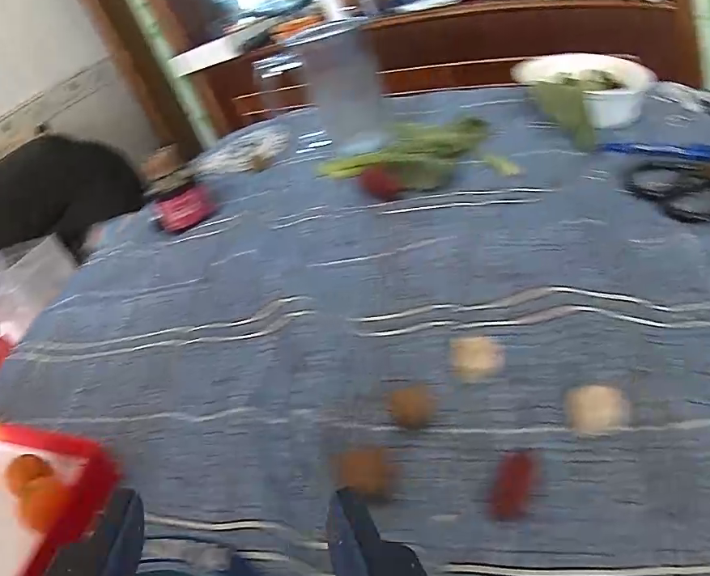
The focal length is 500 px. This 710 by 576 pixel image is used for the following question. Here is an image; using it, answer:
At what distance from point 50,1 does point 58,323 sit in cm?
153.2

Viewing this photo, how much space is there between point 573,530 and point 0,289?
2.905 ft

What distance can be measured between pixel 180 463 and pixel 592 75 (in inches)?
22.63

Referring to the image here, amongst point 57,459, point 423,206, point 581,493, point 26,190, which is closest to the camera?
point 581,493

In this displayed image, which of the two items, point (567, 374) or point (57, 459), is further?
point (57, 459)

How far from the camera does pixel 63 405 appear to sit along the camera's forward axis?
318 millimetres

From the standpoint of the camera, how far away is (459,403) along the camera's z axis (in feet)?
0.79

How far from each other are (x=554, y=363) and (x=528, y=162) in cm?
24.7

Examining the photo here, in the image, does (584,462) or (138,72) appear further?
(138,72)

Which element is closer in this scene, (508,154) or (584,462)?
(584,462)

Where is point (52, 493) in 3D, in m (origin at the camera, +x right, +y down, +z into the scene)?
(-0.158, 0.107, 0.211)

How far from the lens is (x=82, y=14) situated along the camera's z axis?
139.2 cm

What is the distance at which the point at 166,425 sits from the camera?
0.902 ft

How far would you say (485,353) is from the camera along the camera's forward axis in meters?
0.25

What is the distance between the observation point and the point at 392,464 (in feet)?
0.67

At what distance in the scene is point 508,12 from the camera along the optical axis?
0.81m

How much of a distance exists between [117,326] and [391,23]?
836 millimetres

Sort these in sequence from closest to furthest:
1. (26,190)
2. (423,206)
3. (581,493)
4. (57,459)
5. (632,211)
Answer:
(581,493)
(57,459)
(632,211)
(423,206)
(26,190)

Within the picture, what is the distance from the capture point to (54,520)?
0.20 m

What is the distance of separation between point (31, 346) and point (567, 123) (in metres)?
0.56

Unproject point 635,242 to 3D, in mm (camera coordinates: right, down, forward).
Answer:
(196, -39, 306)

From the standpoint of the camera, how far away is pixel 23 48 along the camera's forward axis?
4.016 feet

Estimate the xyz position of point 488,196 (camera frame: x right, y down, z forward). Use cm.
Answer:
(11.1, -7.7, 39.6)
